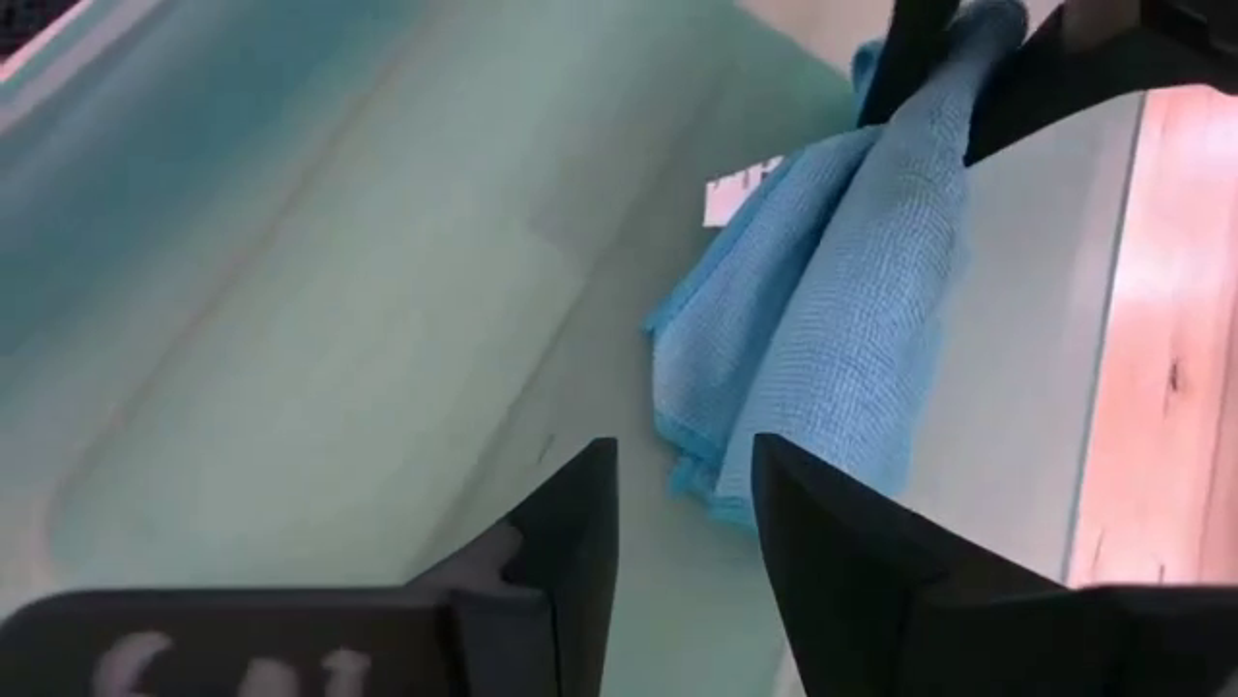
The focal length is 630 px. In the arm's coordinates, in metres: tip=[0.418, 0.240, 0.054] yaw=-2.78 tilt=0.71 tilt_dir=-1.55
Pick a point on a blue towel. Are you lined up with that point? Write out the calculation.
Blue towel: pixel (832, 291)
Where the gripper would land if lowered vertically: (604, 493)
Offset right in the picture ≈ 0.046 m
Offset up in the picture ≈ 0.045 m
Picture right, in the arm's axes = (cos(yaw), sin(yaw)) = (cos(-2.78), sin(-2.78)) = (-0.935, -0.354)
Picture up, in the arm's axes = (-sin(yaw), cos(yaw)) = (0.354, -0.935)
Move = offset right * picture right + offset up * picture up = 0.046 * (-0.935, -0.354) + 0.045 * (0.354, -0.935) = (-0.027, -0.058) m
New position = tip + move = (0.418, 0.240) + (-0.027, -0.058) = (0.391, 0.182) m
Length of the move = sqrt((-0.027)^2 + (-0.058)^2) = 0.064 m
Lined up (within 0.02 m)? 0.064 >= 0.02, so no
